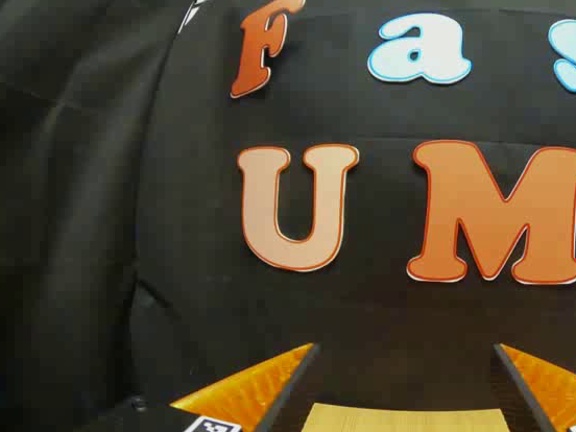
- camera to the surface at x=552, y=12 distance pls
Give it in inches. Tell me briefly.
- 20.1 in from the camera.
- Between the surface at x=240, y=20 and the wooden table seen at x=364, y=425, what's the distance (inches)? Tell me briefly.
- 53.1 in
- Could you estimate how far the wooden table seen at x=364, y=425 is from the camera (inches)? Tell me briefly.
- 24.3 in from the camera.
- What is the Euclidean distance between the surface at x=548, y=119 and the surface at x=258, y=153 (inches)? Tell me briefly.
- ~27.5 in
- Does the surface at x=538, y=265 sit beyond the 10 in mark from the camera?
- Yep
